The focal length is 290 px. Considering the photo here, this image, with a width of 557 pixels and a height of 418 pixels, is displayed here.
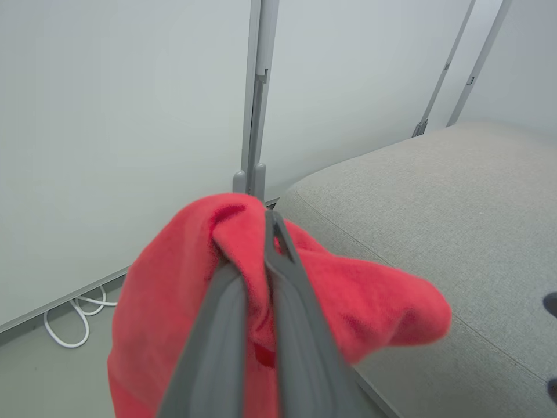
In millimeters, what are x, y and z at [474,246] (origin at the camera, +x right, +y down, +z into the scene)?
(300, 57, 443)

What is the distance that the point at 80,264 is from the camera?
58.4 cm

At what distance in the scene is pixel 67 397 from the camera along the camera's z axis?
51.4 centimetres

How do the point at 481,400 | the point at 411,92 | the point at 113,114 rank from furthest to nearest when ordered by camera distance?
the point at 411,92, the point at 113,114, the point at 481,400

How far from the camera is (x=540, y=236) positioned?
0.47 m

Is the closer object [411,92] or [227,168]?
[227,168]

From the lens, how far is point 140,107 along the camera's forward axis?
504mm

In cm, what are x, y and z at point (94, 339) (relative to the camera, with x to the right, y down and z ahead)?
(-41.0, 29.2, 60.8)

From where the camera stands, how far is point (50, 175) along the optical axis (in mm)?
456

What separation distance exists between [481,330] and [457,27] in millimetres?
1295

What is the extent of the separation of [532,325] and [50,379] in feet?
2.67

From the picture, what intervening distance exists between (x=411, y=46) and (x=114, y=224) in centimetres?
110.9

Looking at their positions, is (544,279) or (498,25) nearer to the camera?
(544,279)

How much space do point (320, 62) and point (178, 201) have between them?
52.8 cm

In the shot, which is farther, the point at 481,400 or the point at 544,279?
the point at 544,279

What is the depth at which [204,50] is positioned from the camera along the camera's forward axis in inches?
20.97

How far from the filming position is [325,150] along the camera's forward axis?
101.4 centimetres

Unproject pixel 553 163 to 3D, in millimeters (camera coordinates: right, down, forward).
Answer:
(720, -119, 739)

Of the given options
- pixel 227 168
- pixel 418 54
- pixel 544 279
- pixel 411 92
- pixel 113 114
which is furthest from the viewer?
pixel 411 92

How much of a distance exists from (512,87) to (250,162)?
1.12 meters

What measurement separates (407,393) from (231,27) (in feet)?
2.34

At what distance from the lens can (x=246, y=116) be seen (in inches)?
27.25

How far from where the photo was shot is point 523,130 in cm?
106.0
